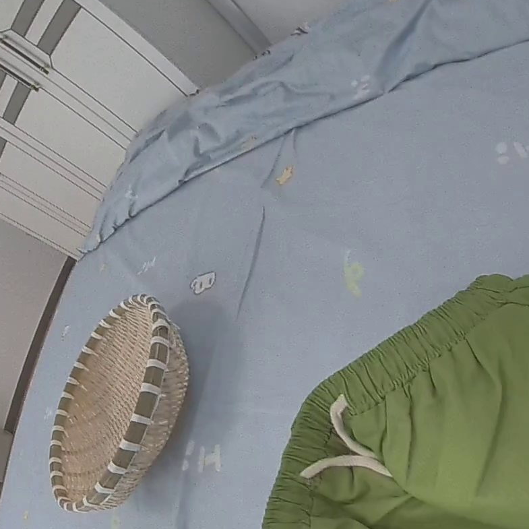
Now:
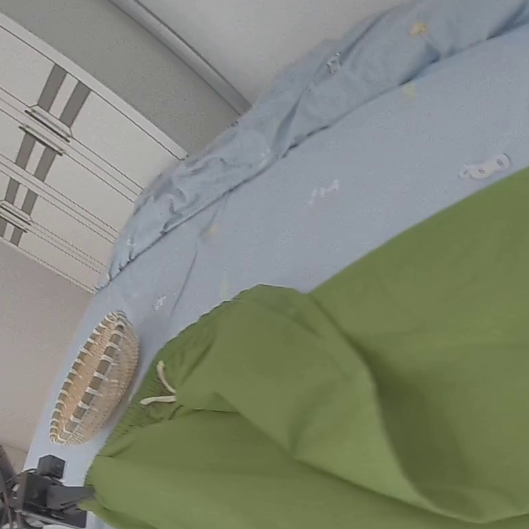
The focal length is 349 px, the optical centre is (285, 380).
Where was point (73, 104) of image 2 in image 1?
[56, 26]
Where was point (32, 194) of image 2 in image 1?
[0, 140]
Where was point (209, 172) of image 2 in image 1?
[260, 102]
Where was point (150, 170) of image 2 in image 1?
[148, 107]
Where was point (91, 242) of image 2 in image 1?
[69, 197]
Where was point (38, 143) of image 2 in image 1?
[10, 77]
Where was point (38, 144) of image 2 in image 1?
[9, 78]
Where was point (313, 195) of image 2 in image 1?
[498, 150]
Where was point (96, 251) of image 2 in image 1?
[74, 207]
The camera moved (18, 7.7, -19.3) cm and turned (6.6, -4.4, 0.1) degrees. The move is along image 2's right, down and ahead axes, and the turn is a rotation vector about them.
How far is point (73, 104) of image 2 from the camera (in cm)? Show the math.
Same point in image 1: (56, 26)
Lens distortion: too large to triangulate
Depth by eye ≈ 101.0 cm
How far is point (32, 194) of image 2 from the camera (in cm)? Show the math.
Same point in image 1: (0, 140)
Lens distortion: too large to triangulate
Depth by eye ≈ 147.1 cm
